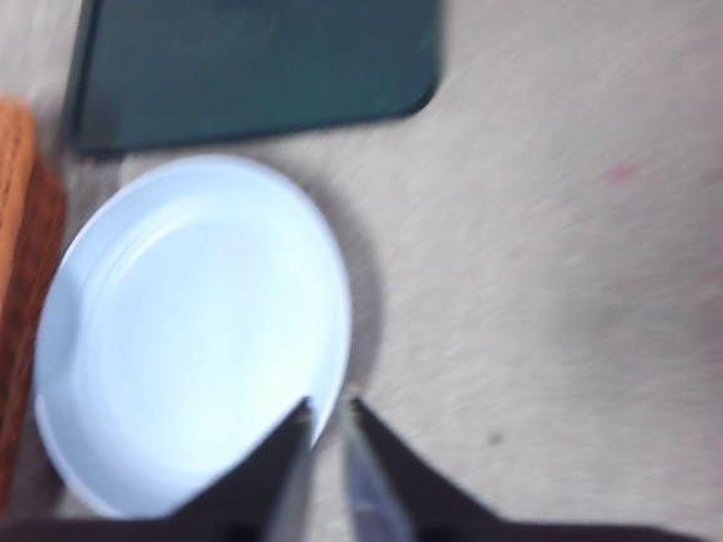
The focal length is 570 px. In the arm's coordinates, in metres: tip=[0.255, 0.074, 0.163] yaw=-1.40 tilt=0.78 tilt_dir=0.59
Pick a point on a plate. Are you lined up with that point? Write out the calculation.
Plate: pixel (198, 308)
Spot straight below the gripper: (456, 468)
Offset right in the picture ≈ -0.142 m
Offset up in the picture ≈ 0.090 m
Picture right, in the arm's axes = (cos(yaw), sin(yaw)) = (cos(-1.40), sin(-1.40)) = (0.170, -0.985)
Picture up, in the arm's axes = (-sin(yaw), cos(yaw)) = (0.985, 0.170)
Move = offset right × picture right + offset up × picture up = -0.142 × (0.170, -0.985) + 0.090 × (0.985, 0.170) = (0.065, 0.155) m
Goal = tip + move = (0.255, 0.074) + (0.065, 0.155) = (0.320, 0.229) m
Length of the move = √(0.065² + 0.155²) = 0.168 m
Lined up (within 0.02 m)? 0.168 ≥ 0.02, so no
